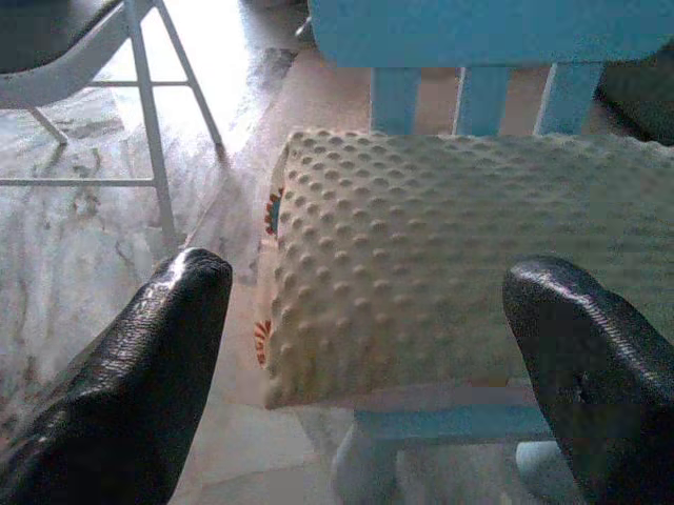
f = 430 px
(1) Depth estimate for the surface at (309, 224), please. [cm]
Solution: 33.4 cm
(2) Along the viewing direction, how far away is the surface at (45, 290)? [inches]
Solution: 31.3 in
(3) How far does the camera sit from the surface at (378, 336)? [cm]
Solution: 28.4 cm
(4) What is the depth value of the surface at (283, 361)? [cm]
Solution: 28.3 cm
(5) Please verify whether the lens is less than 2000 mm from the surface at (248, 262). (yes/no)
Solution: yes
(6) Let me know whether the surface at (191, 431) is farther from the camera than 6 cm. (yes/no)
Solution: yes
